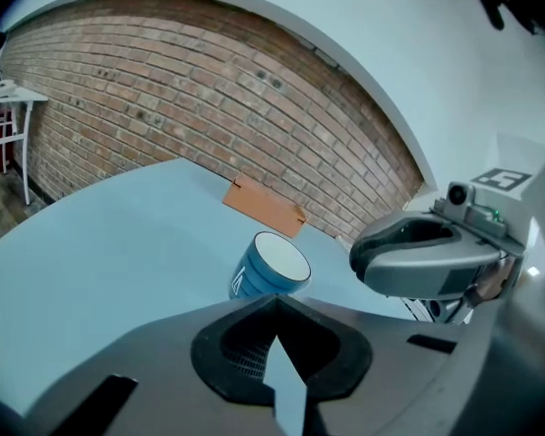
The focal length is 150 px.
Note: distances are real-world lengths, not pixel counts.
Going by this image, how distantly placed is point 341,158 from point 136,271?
2.513 feet

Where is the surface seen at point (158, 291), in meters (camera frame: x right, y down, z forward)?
(-0.125, 0.080, 0.128)

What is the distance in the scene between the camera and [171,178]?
345mm

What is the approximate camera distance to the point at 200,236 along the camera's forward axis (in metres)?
0.24

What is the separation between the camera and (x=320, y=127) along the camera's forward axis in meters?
0.56

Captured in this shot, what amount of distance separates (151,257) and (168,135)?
22.30 inches

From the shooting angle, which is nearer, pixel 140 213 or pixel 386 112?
pixel 140 213

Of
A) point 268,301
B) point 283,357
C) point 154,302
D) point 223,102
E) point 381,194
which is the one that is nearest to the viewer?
point 268,301

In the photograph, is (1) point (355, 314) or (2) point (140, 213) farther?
(2) point (140, 213)

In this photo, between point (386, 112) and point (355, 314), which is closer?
point (355, 314)

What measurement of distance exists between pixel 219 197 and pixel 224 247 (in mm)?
211

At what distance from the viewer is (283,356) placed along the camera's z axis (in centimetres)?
13.9

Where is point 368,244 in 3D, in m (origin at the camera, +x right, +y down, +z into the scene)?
(0.060, 0.016, 0.083)

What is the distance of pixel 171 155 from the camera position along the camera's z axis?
20.34 inches

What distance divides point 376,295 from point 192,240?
0.61 metres

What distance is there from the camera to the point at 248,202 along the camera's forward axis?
0.40m

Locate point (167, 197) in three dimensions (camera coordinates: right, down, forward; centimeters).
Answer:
(-22.0, -4.5, 27.2)

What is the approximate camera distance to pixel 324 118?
1.775 feet

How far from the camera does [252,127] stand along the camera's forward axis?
0.53 metres

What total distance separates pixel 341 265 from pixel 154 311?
1.843 feet

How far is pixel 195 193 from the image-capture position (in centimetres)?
35.6

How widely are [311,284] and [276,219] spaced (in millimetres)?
203

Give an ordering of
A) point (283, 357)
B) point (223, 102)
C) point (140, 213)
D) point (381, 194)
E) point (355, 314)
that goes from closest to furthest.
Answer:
point (355, 314) → point (283, 357) → point (140, 213) → point (223, 102) → point (381, 194)
